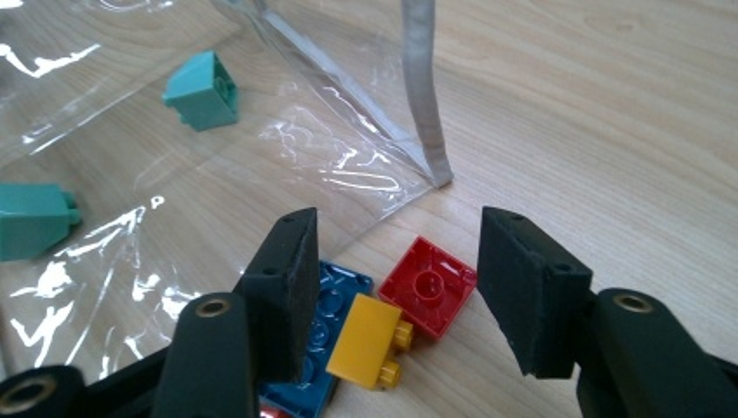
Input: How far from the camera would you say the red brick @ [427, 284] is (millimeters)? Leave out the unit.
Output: 166
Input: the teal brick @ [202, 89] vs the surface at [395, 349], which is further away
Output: teal brick @ [202, 89]
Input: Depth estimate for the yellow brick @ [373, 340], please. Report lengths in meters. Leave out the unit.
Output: 0.143
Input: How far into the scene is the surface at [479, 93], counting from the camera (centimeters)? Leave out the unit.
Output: 22.4
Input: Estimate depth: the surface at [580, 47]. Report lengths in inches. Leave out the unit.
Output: 8.9
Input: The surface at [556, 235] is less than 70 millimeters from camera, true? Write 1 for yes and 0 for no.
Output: 0
